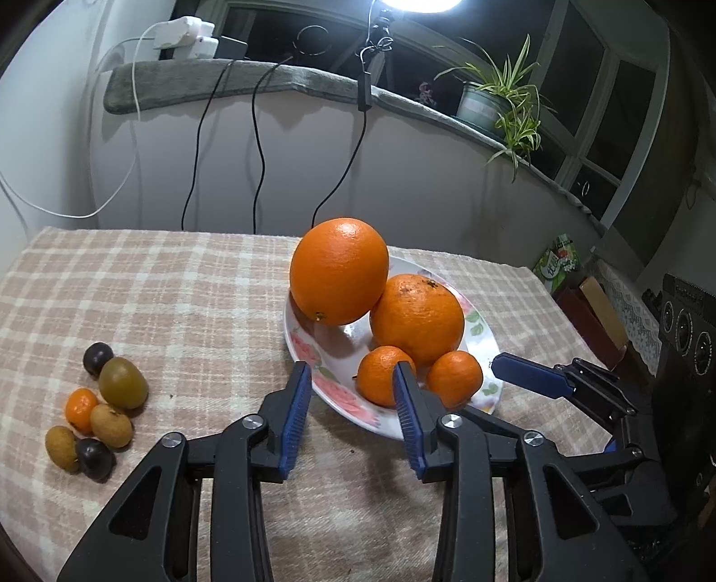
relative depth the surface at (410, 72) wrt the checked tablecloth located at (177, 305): 73.0 cm
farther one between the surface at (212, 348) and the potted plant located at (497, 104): the potted plant located at (497, 104)
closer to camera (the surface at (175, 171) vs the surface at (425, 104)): the surface at (175, 171)
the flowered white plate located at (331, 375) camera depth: 16.4 cm
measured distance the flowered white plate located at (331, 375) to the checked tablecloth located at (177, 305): 13.4 cm
